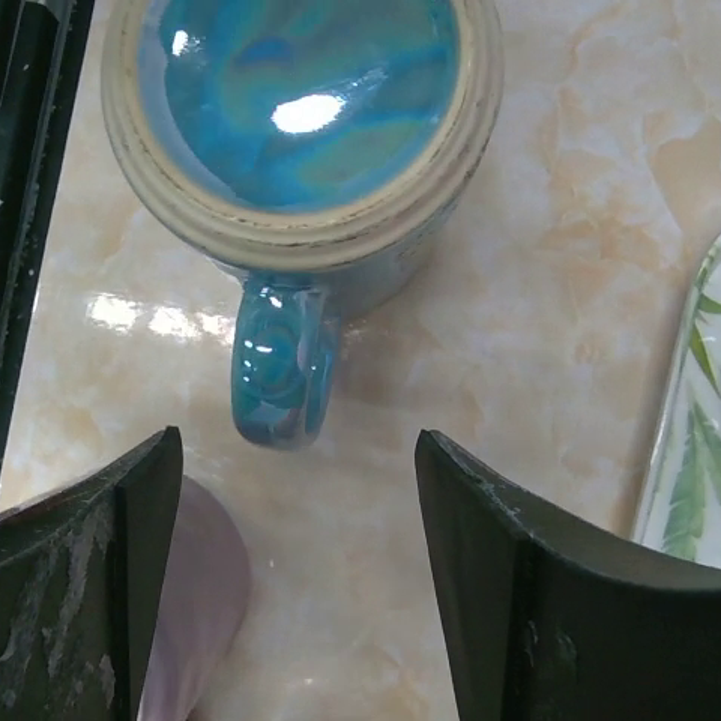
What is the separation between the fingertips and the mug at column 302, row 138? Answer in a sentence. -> The distance from the fingertips to the mug at column 302, row 138 is 7.3 cm.
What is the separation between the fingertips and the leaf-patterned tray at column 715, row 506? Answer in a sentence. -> The distance from the fingertips to the leaf-patterned tray is 16.5 cm.
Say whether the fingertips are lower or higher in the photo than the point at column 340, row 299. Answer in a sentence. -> In the photo, the fingertips appear lower than the point at column 340, row 299.
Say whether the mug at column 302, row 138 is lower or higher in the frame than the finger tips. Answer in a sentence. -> The mug at column 302, row 138 is higher in the frame.
